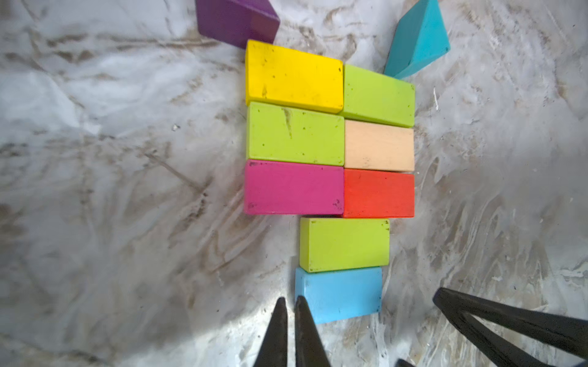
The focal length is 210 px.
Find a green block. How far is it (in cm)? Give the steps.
Location: (297, 135)
Endpoints: (247, 129), (344, 138)
Apparent span = sqrt((344 - 247)^2 + (138 - 129)^2) = 97 px
True span ≈ 6.0 cm
Distance = focal length * true span / apparent span = 210 * 6.0 / 97 = 13.0 cm
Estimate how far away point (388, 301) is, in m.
0.157
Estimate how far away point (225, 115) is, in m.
0.122
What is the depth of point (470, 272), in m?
0.188
